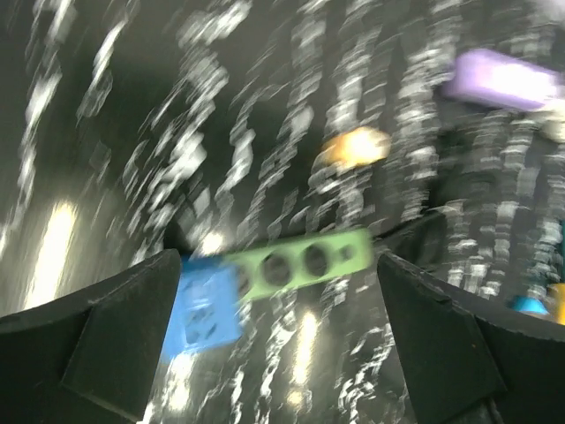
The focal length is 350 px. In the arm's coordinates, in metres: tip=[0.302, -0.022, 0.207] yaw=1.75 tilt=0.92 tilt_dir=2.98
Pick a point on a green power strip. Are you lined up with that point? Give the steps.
Green power strip: at (291, 264)
Spot straight below the gripper: (195, 230)
Error right in the picture ≈ 0.089 m
Error up in the picture ≈ -0.033 m
Picture right, in the arm's axes = (cos(yaw), sin(yaw)) = (cos(1.75), sin(1.75)) = (-0.178, 0.984)
Picture up, in the arm's axes = (-sin(yaw), cos(yaw)) = (-0.984, -0.178)
Move = error right · picture right + error up · picture up = 0.089 · (-0.178, 0.984) + (-0.033) · (-0.984, -0.178) = (0.017, 0.093) m
New position = tip + move = (0.302, -0.022) + (0.017, 0.093) = (0.319, 0.071) m
Length of the move = √(0.017² + 0.093²) = 0.095 m
Lined up (within 0.02 m)? 0.095 ≥ 0.02, so no
